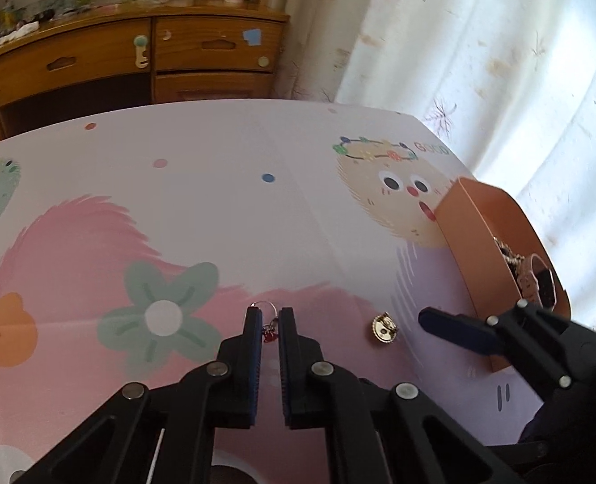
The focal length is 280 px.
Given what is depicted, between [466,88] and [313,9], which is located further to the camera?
[313,9]

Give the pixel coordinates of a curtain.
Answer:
(501, 48)

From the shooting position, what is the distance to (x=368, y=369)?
0.486 feet

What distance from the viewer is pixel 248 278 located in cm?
16.2

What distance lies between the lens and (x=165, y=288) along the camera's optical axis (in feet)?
0.47

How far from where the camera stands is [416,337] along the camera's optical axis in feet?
0.56

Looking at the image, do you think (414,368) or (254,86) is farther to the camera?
(254,86)

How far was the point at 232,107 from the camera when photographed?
28.1 centimetres

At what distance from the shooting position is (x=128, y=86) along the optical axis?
0.55 meters

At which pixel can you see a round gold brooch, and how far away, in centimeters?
(384, 329), 16.3 centimeters

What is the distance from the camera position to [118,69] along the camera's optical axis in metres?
0.49

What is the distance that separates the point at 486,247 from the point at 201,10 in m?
0.75

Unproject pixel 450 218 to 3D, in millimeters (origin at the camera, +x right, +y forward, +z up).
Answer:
(150, 237, 22)

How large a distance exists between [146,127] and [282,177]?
0.487 feet

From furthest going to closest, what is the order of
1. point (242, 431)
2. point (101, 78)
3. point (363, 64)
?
point (101, 78)
point (363, 64)
point (242, 431)

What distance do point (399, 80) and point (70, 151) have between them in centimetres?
53.7

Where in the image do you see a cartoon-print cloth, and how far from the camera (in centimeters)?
[233, 209], 19.1 centimeters

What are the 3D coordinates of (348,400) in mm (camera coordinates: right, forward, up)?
(15, 65, -43)

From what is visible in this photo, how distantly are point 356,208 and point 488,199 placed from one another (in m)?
0.20

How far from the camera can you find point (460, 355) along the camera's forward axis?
172mm
